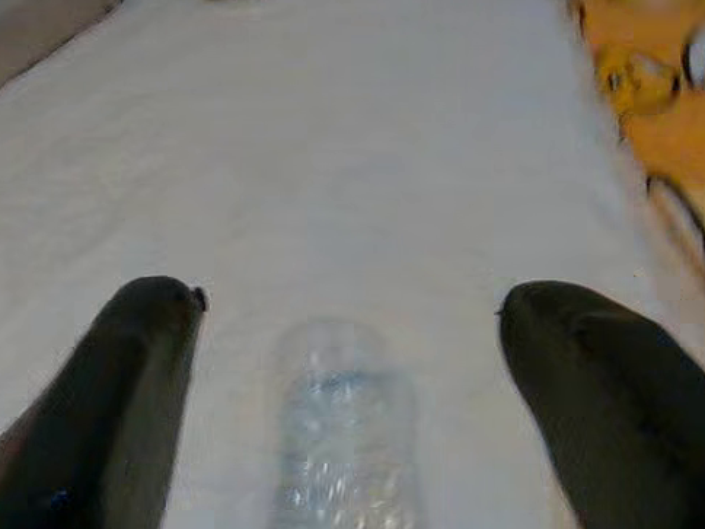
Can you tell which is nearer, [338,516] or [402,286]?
[338,516]

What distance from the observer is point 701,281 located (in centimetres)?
31.5

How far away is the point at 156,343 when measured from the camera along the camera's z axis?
0.08 metres

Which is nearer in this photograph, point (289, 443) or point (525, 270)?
point (289, 443)

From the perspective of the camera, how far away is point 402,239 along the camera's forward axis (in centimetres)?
40.4

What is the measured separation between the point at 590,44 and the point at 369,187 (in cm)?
25.0

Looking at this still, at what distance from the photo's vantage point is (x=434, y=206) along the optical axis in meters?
0.43

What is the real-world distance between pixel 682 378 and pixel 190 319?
7.2cm

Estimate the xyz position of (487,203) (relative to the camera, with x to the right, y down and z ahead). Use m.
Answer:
(0.093, -0.042, 0.420)

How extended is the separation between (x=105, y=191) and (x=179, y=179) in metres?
0.07

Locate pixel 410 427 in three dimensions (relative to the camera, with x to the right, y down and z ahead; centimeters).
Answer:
(2.7, 7.8, 28.6)

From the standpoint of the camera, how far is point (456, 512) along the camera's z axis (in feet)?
0.82

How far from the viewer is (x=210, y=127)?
600mm

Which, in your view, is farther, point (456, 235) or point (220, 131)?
point (220, 131)

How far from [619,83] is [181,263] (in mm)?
356

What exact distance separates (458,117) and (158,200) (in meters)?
0.27

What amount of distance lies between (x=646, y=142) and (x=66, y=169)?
519 millimetres

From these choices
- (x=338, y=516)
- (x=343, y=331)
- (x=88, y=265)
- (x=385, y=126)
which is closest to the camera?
(x=338, y=516)

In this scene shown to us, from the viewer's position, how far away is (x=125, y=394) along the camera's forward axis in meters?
0.07

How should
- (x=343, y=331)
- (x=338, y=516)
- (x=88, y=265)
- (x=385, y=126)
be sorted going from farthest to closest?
(x=385, y=126)
(x=88, y=265)
(x=343, y=331)
(x=338, y=516)

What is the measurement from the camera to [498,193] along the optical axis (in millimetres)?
428

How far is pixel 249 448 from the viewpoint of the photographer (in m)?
0.29

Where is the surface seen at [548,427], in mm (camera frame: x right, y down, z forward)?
(30, 25, 93)
